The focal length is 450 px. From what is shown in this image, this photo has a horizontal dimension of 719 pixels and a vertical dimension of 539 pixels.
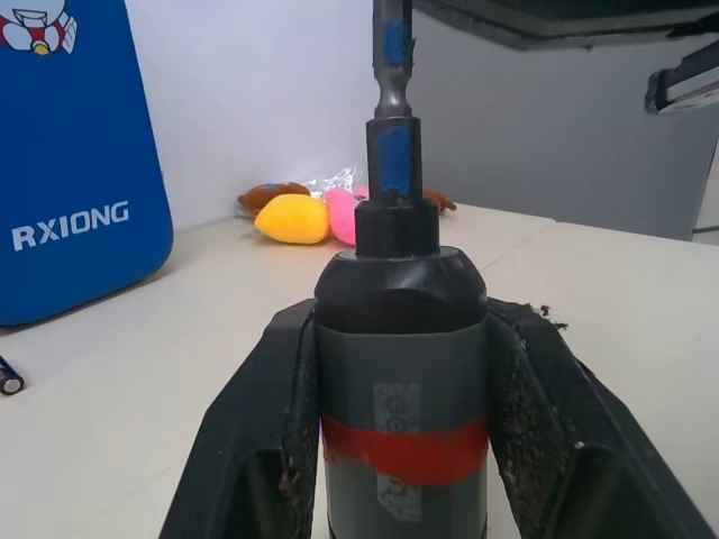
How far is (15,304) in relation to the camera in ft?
1.159

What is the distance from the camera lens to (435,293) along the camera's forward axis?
75 mm

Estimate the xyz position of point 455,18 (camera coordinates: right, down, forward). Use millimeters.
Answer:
(17, -46, 81)

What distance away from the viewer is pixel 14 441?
0.243m

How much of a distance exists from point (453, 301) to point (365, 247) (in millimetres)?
20

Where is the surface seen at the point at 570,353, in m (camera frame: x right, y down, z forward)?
(0.032, 0.013, 0.068)

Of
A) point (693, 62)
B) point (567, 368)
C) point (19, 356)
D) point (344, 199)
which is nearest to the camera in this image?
point (567, 368)

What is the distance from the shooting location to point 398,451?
0.250ft

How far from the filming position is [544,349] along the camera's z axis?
0.069m

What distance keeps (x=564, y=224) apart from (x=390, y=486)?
583mm

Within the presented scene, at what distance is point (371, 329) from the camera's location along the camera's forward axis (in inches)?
2.96

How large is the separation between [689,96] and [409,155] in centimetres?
8.0

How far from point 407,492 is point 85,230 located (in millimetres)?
404

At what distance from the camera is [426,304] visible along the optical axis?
74mm

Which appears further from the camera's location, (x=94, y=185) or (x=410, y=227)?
(x=94, y=185)

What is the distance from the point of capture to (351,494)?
0.083m

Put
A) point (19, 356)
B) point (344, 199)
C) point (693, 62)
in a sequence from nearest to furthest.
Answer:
point (693, 62) < point (19, 356) < point (344, 199)

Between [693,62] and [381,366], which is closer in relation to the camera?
[381,366]

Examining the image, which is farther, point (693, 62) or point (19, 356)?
point (19, 356)

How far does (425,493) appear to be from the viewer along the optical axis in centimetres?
7.8

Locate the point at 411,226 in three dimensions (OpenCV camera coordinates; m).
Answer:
(0.009, -0.008, 0.081)

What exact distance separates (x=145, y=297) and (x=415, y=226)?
1.331 feet

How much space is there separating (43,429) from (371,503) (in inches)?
10.14
